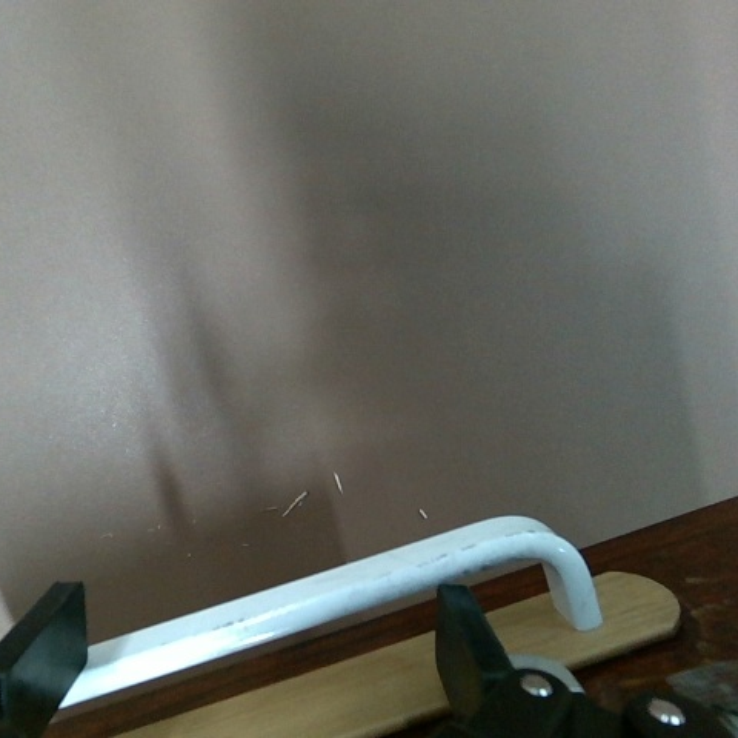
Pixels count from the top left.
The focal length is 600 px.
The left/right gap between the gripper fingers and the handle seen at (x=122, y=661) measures 0.034 metres left.
